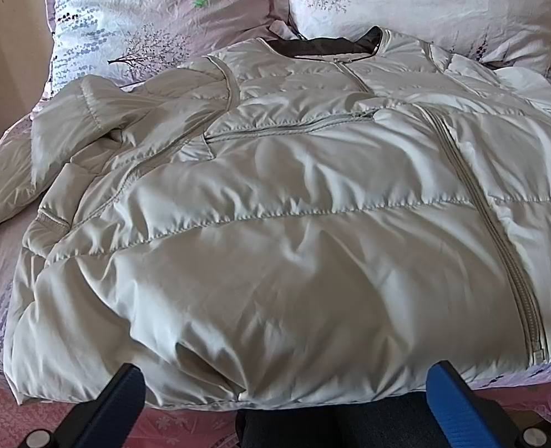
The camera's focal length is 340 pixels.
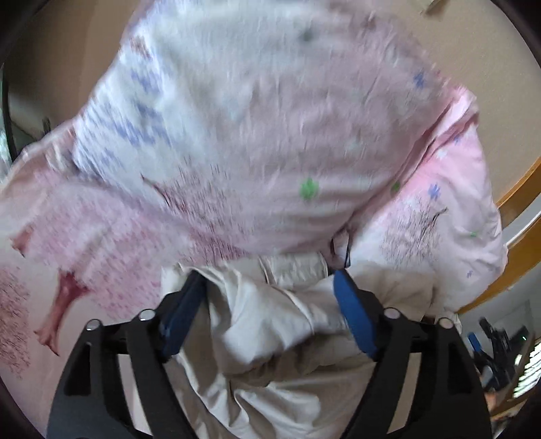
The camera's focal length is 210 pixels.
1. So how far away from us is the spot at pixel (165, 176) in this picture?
190mm.
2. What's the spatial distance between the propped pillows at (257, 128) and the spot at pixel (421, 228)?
290mm.
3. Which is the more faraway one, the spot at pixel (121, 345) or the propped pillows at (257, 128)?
The propped pillows at (257, 128).
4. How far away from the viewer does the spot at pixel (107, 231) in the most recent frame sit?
189mm.
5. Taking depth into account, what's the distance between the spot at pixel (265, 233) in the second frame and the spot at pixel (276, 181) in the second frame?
63mm.
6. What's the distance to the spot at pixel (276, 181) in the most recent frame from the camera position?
207mm.
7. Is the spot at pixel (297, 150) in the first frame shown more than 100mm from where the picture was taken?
Yes.
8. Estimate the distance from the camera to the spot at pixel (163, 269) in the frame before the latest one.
134mm.
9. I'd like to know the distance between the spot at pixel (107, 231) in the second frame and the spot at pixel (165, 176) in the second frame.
103mm.
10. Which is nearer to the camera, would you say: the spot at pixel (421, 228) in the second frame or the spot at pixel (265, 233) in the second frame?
The spot at pixel (265, 233) in the second frame.
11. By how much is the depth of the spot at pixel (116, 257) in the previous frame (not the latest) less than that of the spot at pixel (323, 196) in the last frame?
76mm.
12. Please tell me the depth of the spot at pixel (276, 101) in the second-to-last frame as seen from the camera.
271mm.
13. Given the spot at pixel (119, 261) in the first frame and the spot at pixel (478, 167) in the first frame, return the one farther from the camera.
The spot at pixel (478, 167) in the first frame.
